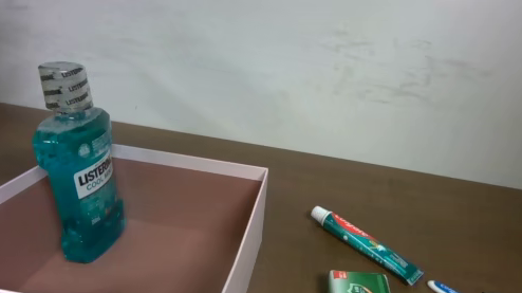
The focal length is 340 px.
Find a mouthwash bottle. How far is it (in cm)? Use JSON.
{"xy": [71, 139], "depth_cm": 26.6}
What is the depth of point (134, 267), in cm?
33.0
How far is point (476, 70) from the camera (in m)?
0.531
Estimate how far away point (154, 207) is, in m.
0.378
